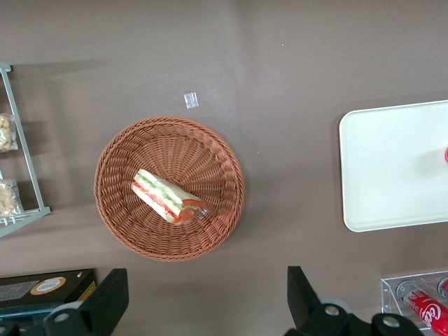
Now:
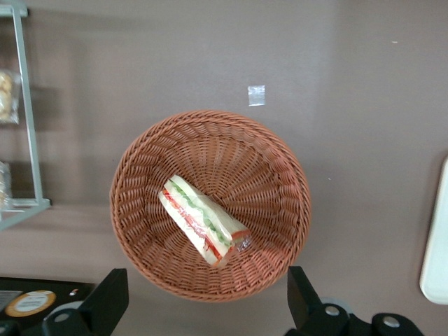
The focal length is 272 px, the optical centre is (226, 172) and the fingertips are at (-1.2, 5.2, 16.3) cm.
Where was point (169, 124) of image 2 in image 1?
[128, 131]
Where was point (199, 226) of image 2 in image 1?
[160, 199]
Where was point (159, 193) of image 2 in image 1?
[132, 185]
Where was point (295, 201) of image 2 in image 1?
[231, 173]
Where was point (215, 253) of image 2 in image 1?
[172, 214]
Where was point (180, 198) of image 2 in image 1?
[145, 184]
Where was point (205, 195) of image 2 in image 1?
[165, 179]
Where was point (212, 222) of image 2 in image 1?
[168, 194]
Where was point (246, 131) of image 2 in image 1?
[184, 127]
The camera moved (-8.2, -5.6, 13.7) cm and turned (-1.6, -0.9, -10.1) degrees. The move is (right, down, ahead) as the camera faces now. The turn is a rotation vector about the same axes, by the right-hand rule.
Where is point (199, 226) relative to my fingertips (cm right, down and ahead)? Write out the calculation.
Same point in image 1: (160, 199)
Lens distortion: small
Without the rotation = (160, 199) rotated by (1.6, 0.9, 10.1) degrees = (162, 180)
Parallax in y = 180 - 226 = -46 px
Pixels from centre = 180 - 172 = 8 px
Depth = (focal length * move down - pixels from centre * move ahead) / parallax = (272 * (-5.6) - 8 * 13.7) / (-46) = (-1523.2 - 109.6) / (-46) = -1632.8 / (-46) = 35.5 cm
Right of the camera = (x - centre x) * depth / focal length = (199 - 226) * 35.5 / 272 = -3.5 cm
Down from the camera = (y - centre y) * depth / focal length = (226 - 172) * 35.5 / 272 = 7.0 cm
Offset = (right, down, depth) - fingertips = (-3.5, 7.0, 35.5) - (-1.2, 5.2, 16.3) = (-2.3, 1.8, 19.2) cm
Between the fingers? no
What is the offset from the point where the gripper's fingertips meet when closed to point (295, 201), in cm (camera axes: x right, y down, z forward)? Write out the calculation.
Same point in image 1: (231, 173)
Lens distortion: small
Without the rotation = (231, 173) rotated by (1.6, 0.9, 10.1) degrees = (236, 167)
Parallax in x = 236 - 295 = -59 px
Pixels from centre = 236 - 226 = 10 px
Depth = (focal length * move right - pixels from centre * move ahead) / parallax = (272 * (-8.2) - 10 * 13.7) / (-59) = (-2230.4 - 137) / (-59) = -2367.4 / (-59) = 40.1 cm
Right of the camera = (x - centre x) * depth / focal length = (295 - 226) * 40.1 / 272 = 10.2 cm
Down from the camera = (y - centre y) * depth / focal length = (201 - 172) * 40.1 / 272 = 4.3 cm
Offset = (right, down, depth) - fingertips = (10.2, 4.3, 40.1) - (-1.2, 5.2, 16.3) = (11.4, -0.9, 23.8) cm
Between the fingers? no
